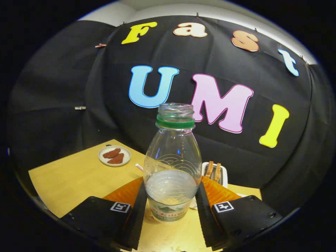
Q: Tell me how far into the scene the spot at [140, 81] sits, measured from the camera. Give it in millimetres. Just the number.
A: 689
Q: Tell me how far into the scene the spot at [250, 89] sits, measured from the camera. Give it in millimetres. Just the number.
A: 469
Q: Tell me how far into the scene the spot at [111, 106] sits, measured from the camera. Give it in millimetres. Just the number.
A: 829
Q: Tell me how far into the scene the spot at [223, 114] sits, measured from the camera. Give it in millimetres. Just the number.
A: 551
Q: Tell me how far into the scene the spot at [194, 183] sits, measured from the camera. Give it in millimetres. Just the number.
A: 96
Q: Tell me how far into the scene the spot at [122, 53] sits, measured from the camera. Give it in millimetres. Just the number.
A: 706
